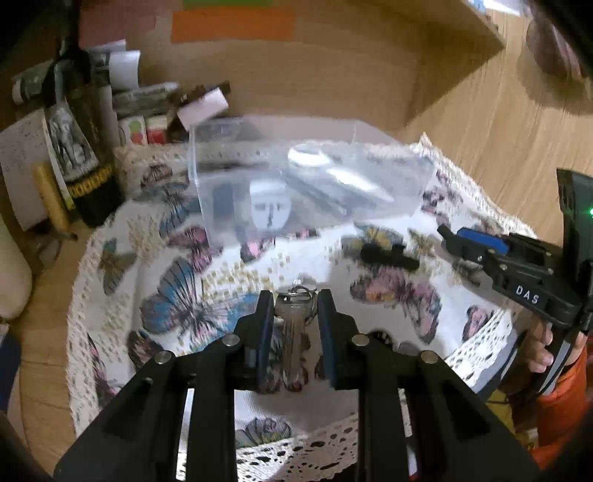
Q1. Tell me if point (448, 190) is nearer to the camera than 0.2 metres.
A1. no

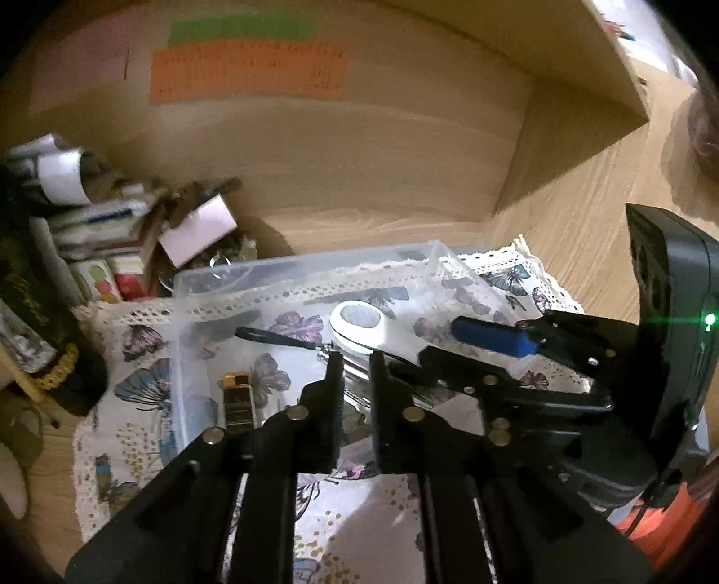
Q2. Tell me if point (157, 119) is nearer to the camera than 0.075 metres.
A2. no

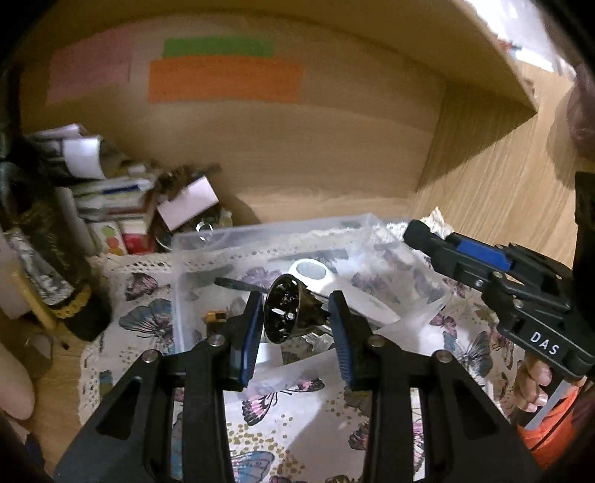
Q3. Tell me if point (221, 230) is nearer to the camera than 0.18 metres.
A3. no

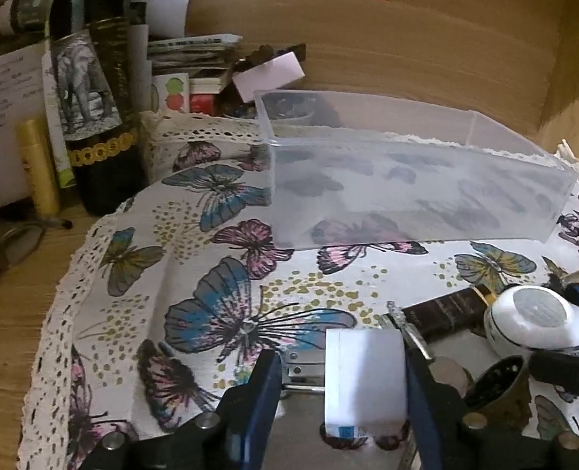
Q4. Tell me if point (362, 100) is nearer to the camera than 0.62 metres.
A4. yes

